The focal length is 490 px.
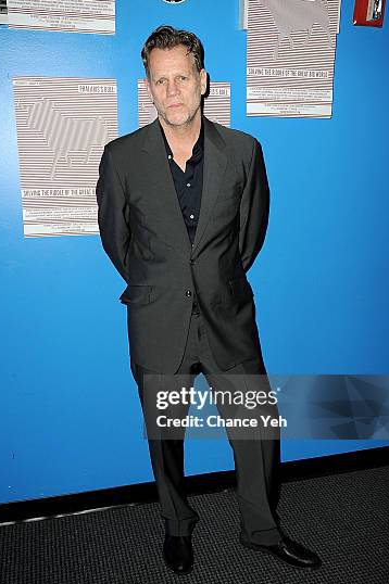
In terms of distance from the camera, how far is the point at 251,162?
1.98m

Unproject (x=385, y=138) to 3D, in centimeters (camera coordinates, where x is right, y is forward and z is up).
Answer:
(91, 237, 73)

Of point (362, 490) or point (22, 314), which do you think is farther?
point (362, 490)

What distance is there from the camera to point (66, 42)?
6.34 feet

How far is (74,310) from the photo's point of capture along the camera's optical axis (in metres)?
2.20

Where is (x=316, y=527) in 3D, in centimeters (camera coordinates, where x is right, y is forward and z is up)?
(56, 226, -108)

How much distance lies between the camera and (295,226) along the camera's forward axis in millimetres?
2344

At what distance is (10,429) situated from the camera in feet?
7.35

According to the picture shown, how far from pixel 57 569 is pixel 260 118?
2.09m

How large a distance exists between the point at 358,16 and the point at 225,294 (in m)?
1.36

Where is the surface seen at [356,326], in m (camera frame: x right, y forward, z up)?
(0.85, 2.57, -0.18)

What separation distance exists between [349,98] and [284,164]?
1.41 feet

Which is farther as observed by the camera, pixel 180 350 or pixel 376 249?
pixel 376 249

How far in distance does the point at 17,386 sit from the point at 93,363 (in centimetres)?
35

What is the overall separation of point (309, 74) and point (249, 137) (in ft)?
1.54

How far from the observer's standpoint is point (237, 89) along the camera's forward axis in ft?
6.97

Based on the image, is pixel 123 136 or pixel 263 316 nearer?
pixel 123 136

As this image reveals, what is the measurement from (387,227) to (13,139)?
179 centimetres

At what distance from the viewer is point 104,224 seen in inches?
77.5

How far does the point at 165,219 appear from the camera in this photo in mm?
1820

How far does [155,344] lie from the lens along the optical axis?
1.91m
